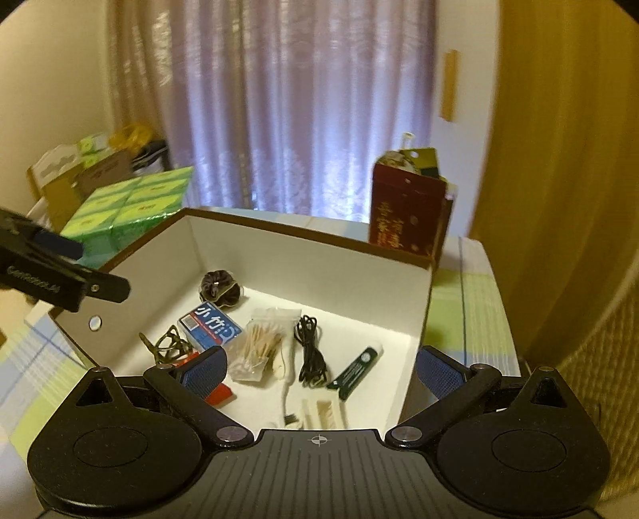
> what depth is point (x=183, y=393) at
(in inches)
Roughly 2.8 in from the viewpoint.
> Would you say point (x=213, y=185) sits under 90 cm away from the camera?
no
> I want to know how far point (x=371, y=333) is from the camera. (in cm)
Approximately 36.0 cm.
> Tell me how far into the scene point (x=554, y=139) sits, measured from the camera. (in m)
Looks like 0.372 m.
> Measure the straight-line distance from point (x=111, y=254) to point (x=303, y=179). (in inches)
Looks like 45.8 in.
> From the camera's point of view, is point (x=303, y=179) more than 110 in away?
no
